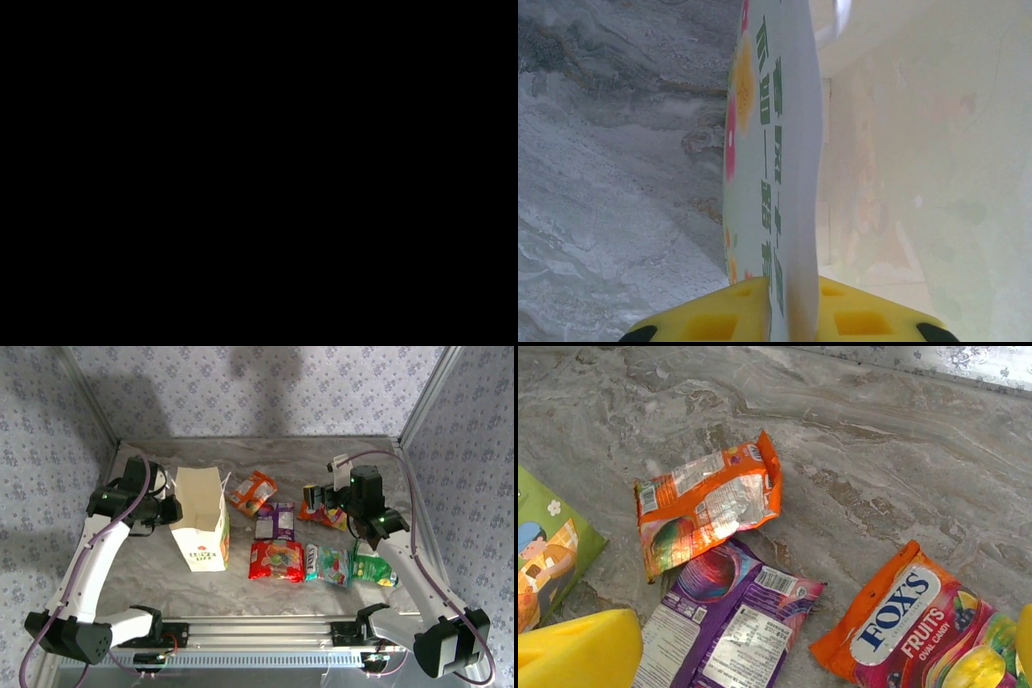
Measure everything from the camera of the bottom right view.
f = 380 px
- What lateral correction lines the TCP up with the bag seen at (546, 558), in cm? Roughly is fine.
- left 24 centimeters
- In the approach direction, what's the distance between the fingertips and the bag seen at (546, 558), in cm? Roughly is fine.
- 20 centimeters
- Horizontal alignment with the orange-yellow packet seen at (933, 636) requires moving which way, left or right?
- right
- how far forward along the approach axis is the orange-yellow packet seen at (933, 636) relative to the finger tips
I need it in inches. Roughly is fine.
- 6 inches
